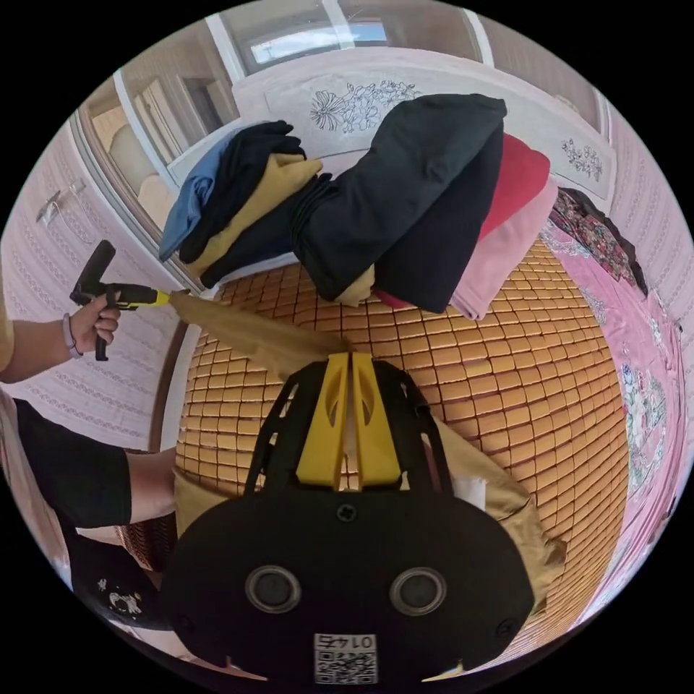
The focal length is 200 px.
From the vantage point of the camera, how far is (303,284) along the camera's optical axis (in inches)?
12.81

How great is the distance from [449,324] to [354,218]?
0.18m

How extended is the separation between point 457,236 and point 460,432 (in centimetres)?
20.8

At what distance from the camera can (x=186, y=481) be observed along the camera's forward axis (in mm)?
218

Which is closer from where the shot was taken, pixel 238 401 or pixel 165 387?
pixel 238 401

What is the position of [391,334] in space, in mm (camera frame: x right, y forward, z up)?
(59, 259, 27)

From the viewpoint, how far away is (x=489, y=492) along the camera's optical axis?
0.15 meters

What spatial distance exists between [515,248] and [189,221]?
0.44m

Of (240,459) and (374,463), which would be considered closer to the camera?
(374,463)

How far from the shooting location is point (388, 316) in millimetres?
270

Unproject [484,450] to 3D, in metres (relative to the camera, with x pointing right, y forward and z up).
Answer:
(0.152, 0.178, -0.104)

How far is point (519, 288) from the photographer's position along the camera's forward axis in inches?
9.76

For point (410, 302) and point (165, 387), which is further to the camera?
point (165, 387)

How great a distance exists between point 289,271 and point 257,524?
375mm

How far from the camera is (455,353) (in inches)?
9.02

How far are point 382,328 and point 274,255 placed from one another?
0.24 metres

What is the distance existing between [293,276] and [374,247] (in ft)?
0.60

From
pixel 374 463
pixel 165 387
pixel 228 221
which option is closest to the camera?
pixel 374 463

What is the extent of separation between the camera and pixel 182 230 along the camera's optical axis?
20.3 cm

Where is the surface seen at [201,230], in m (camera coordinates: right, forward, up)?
(-0.217, 0.226, 0.187)

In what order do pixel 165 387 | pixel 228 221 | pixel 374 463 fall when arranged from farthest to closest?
pixel 165 387, pixel 228 221, pixel 374 463

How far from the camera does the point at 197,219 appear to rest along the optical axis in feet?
0.65

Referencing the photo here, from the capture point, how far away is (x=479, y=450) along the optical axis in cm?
17.8
